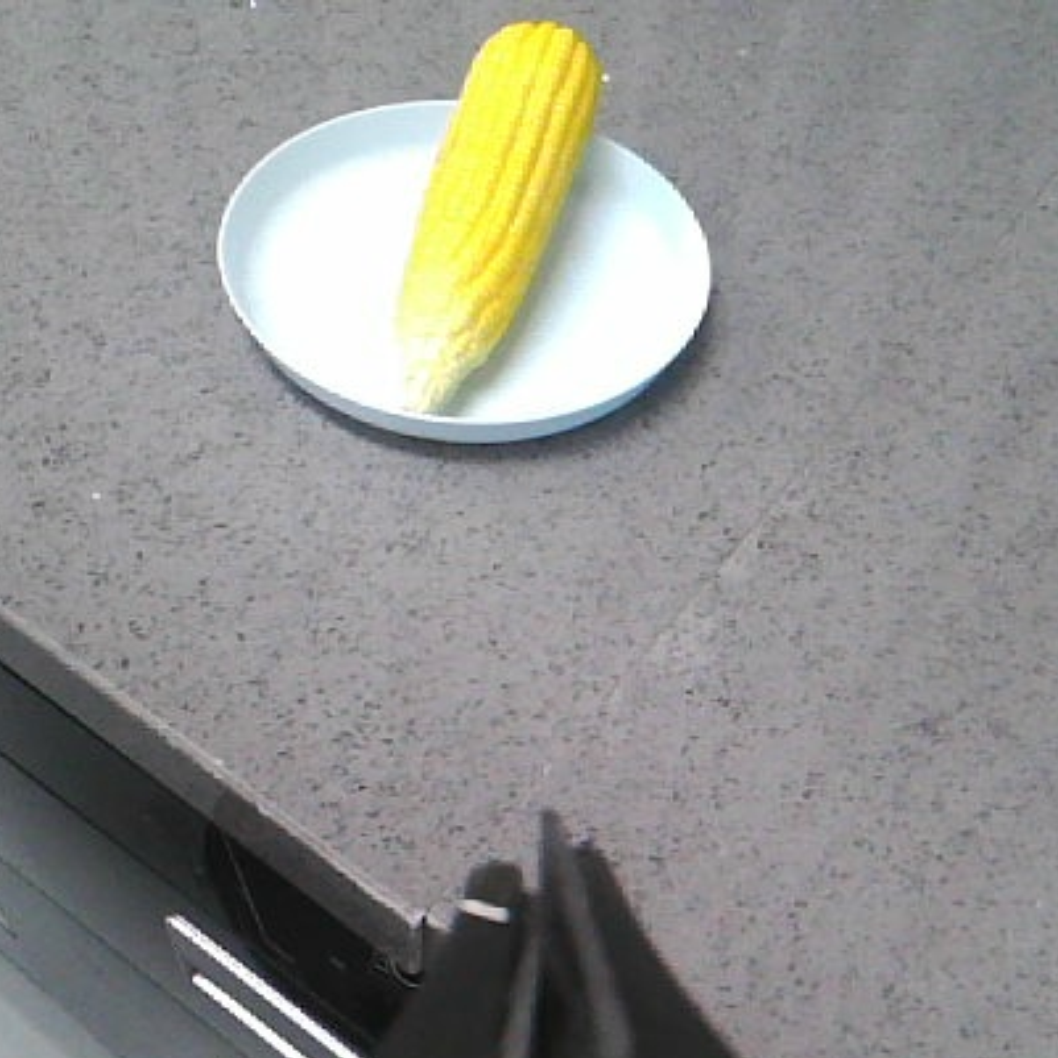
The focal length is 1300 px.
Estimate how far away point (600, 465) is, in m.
0.455
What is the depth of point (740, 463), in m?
0.462
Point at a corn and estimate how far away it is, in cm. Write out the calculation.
Location: (521, 125)
Edges: (425, 195), (546, 240)
Apparent size = √((546 - 425)² + (240 - 195)²) = 129 px
Real size ≈ 4.6 cm
Depth = focal length × real size / apparent size = 1300 × 4.6 / 129 = 46.4 cm
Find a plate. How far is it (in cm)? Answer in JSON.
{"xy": [315, 230], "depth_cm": 50.8}
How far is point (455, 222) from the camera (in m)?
0.455
